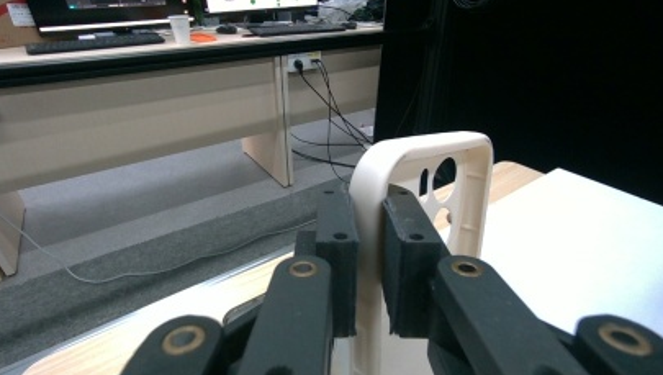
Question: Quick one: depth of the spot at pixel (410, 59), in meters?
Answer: It's 1.426m away.

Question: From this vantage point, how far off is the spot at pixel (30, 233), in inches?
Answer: It's roughly 62.2in from the lens.

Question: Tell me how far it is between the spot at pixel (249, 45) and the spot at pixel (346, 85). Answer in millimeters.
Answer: That's roughly 804mm.

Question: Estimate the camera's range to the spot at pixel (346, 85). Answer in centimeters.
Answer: It's roughly 176.4cm from the lens.

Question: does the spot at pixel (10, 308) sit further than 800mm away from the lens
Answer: yes

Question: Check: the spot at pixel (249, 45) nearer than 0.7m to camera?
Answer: no

